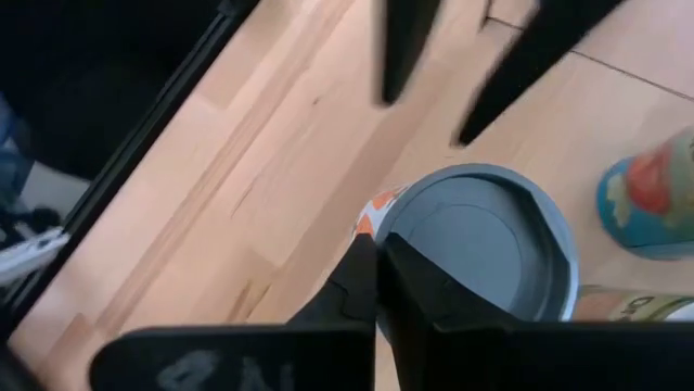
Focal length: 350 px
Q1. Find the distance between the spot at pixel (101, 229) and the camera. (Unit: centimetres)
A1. 34.5

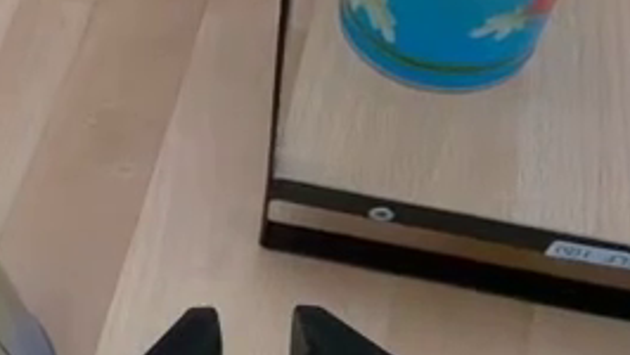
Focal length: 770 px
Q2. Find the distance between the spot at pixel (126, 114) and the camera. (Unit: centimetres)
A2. 29.8

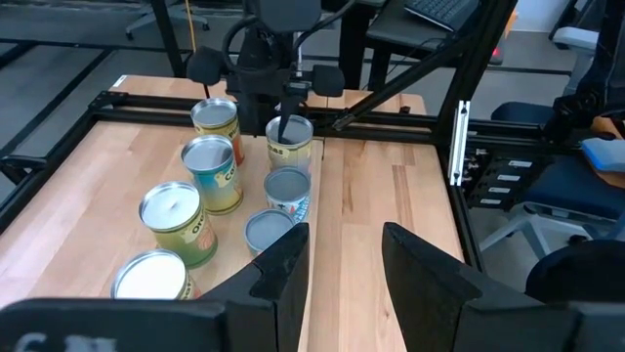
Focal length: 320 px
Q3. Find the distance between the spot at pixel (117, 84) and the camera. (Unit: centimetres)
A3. 75.0

